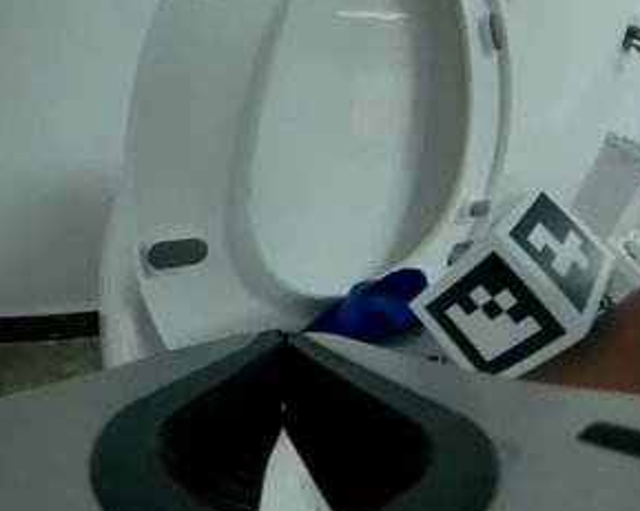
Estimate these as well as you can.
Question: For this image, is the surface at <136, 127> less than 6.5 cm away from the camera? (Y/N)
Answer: N.

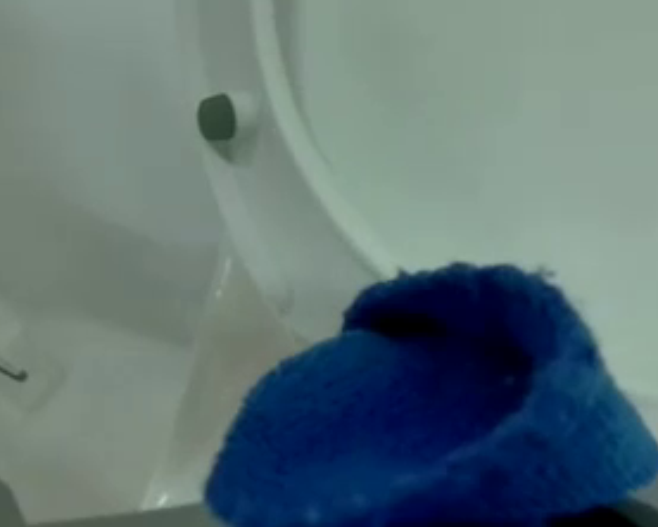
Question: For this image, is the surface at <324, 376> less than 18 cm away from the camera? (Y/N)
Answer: Y.

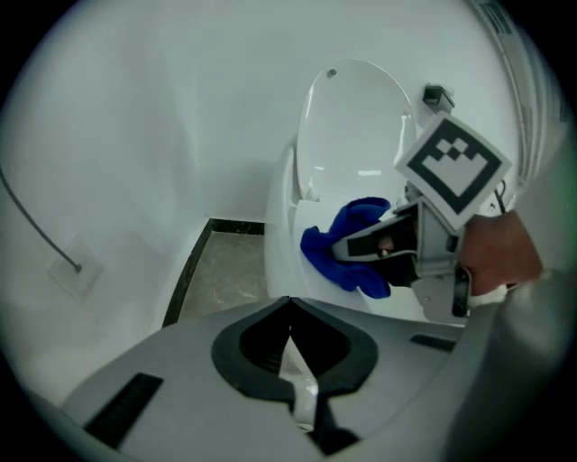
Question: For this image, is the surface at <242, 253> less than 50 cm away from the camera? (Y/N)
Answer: N.

